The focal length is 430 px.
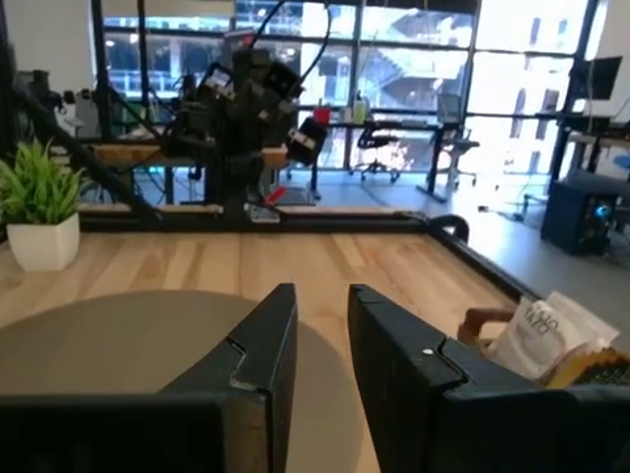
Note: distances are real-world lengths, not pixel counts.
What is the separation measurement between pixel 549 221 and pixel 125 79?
4.143 m

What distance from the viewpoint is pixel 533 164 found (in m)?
4.935

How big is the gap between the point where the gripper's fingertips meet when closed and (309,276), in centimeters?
49.2

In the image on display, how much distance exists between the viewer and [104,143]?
1.761 m

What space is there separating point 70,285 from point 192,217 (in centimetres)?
27.2

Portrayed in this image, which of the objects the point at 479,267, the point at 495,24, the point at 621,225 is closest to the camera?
the point at 479,267

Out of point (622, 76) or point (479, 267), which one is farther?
point (622, 76)

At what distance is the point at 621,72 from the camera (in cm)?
407.9

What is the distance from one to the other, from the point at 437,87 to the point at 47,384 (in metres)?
5.022

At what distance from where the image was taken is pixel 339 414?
346mm

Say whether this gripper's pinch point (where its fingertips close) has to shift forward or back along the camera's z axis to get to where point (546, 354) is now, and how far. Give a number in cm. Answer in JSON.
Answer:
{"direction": "forward", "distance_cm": 23.1}

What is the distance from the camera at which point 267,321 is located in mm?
82

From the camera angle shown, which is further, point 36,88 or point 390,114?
point 390,114

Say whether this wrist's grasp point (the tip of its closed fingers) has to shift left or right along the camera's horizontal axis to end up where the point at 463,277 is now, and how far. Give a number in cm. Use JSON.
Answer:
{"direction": "right", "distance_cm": 21.1}

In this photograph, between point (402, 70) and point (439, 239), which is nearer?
point (439, 239)

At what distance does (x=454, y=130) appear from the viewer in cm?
482.5

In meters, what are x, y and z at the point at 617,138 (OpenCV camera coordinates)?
(2.314, -0.750, 3.385)

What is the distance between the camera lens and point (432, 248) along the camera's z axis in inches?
29.04

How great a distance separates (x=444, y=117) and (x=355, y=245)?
14.778ft

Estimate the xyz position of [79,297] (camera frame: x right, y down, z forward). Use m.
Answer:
(-0.285, 0.074, 0.496)

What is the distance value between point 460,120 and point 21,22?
425.3 cm

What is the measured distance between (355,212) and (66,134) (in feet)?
1.777

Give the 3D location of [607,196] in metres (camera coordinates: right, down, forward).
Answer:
(2.218, -0.305, 3.361)

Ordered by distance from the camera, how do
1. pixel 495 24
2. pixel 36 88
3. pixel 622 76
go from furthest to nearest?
pixel 495 24 > pixel 622 76 > pixel 36 88

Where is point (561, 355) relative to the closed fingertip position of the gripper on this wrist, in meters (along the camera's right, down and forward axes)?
(0.180, 0.071, 0.220)

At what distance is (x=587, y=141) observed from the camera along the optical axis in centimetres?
360.4

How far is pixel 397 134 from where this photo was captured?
190.41 inches
